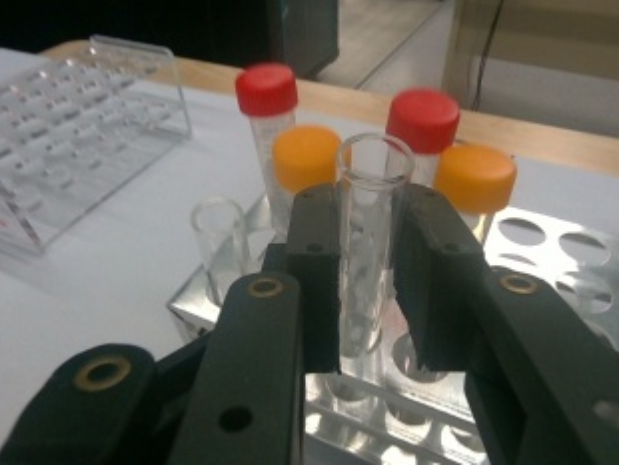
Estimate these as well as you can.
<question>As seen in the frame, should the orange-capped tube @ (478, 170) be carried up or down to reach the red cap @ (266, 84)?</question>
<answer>up</answer>
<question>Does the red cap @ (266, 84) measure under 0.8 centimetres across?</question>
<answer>no</answer>
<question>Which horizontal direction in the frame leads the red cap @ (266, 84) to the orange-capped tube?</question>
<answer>right</answer>
